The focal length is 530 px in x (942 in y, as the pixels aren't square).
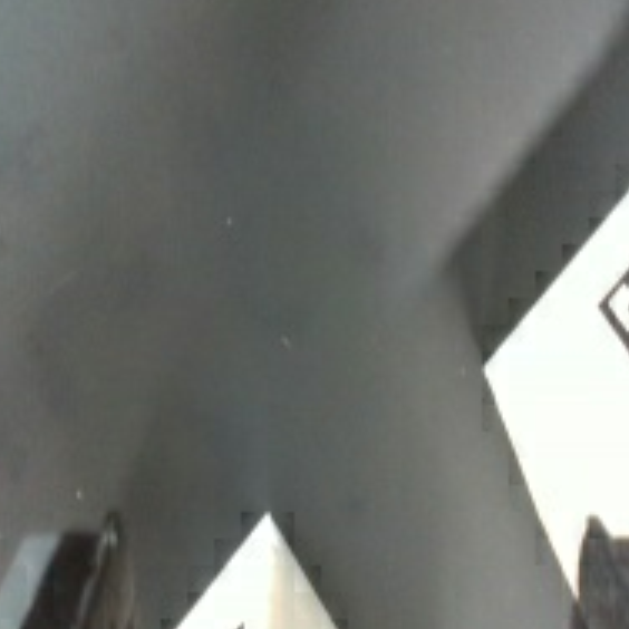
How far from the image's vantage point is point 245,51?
0.145m

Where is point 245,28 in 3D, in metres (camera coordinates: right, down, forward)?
(-0.019, -0.044, 0.143)

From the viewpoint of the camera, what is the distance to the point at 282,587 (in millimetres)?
174

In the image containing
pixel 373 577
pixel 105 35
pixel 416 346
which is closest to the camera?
pixel 105 35

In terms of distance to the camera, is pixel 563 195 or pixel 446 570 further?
pixel 446 570

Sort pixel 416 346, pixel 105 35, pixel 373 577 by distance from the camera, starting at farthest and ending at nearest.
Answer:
pixel 373 577 > pixel 416 346 > pixel 105 35

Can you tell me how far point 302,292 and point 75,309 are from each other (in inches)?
2.70

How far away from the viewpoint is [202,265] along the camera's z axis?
0.523ft

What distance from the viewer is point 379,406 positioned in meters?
0.173

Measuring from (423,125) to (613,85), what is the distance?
55 mm

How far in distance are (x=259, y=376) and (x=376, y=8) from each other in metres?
0.073

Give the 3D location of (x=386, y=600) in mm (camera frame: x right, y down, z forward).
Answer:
(26, 58, 193)

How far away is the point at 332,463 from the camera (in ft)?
0.585

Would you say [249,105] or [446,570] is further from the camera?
[446,570]

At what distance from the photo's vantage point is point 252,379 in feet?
0.556

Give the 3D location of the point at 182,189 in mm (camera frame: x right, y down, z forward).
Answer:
(-38, -20, 154)

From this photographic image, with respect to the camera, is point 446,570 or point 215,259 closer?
point 215,259

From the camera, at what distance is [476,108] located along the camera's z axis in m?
0.151

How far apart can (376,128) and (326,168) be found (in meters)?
0.016

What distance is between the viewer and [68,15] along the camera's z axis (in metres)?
0.141

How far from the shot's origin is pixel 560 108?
0.151 meters

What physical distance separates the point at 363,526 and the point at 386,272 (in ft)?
0.178
